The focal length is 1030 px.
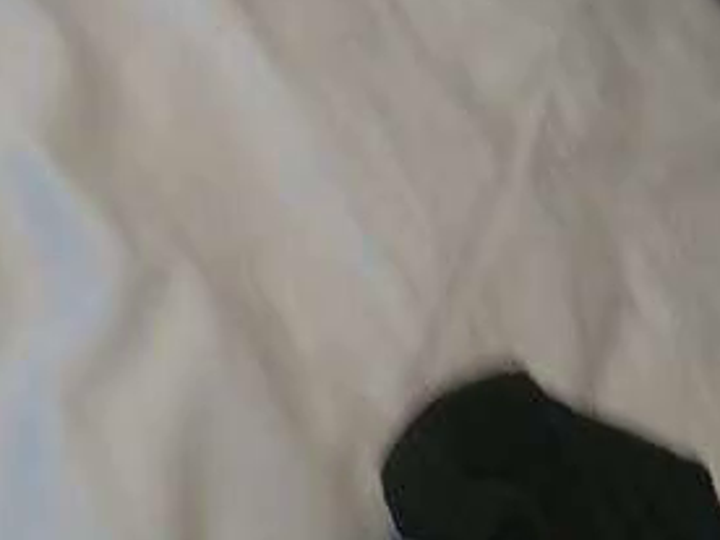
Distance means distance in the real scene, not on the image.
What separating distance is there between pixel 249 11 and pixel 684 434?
0.29 meters

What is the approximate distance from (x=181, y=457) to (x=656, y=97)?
0.67 m

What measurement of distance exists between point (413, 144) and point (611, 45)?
0.43 metres

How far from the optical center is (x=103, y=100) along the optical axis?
383 mm

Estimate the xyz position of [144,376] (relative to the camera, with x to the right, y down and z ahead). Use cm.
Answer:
(-6.1, 3.1, 29.9)

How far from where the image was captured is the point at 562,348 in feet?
1.50

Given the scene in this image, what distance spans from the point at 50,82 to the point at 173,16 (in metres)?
0.10

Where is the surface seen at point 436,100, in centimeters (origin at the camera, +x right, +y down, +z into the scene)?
(4.1, -8.8, 54.7)

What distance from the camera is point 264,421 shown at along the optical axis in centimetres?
31.5

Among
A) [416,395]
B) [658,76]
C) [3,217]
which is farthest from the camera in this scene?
[658,76]

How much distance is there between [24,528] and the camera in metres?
0.25

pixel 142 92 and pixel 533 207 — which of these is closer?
pixel 142 92

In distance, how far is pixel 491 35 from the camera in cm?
68.2

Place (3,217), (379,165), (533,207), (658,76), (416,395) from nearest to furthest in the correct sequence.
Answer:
(3,217)
(416,395)
(379,165)
(533,207)
(658,76)

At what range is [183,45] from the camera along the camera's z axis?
0.44 m

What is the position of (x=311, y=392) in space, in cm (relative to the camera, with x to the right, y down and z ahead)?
(-1.6, 4.1, 34.4)

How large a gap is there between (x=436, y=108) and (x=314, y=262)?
173 millimetres

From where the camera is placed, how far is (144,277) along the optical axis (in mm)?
325

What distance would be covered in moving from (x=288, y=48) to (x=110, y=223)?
17.8cm

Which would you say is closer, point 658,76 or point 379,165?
point 379,165

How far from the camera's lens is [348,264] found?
1.321ft

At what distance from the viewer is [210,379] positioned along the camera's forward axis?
31.3 centimetres

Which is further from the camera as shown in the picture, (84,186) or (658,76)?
(658,76)
